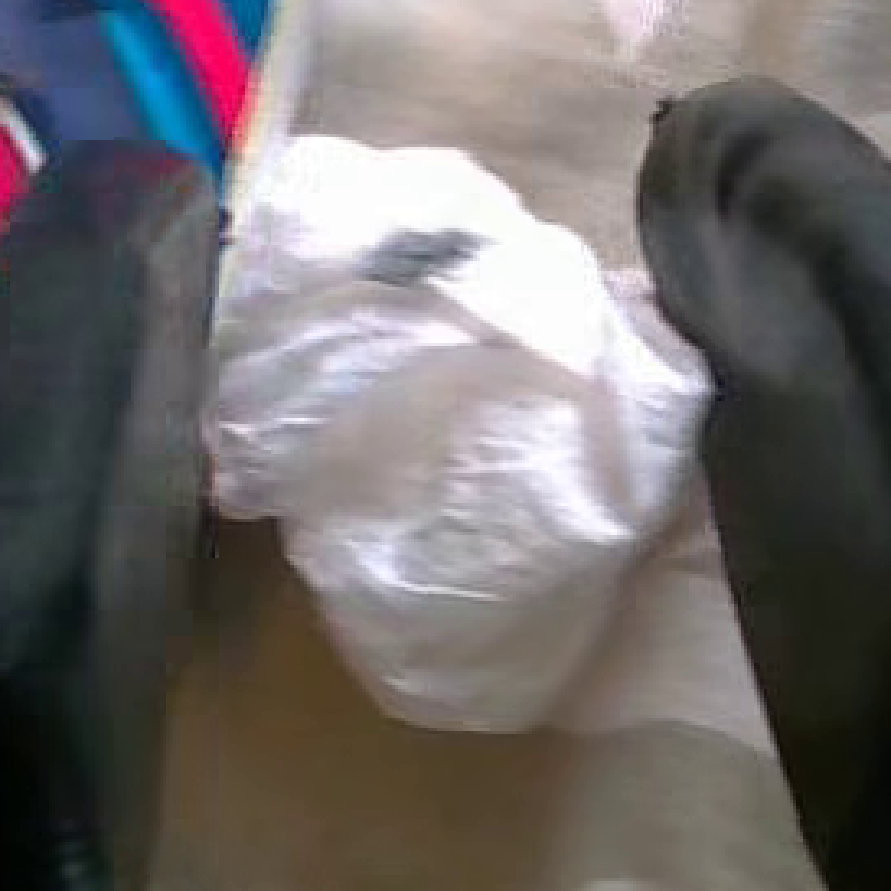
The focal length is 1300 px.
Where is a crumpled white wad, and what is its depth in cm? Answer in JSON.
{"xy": [448, 419], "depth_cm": 9.7}
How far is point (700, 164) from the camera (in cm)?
10.5
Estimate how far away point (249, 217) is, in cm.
11.2
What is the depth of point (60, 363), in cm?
6.7
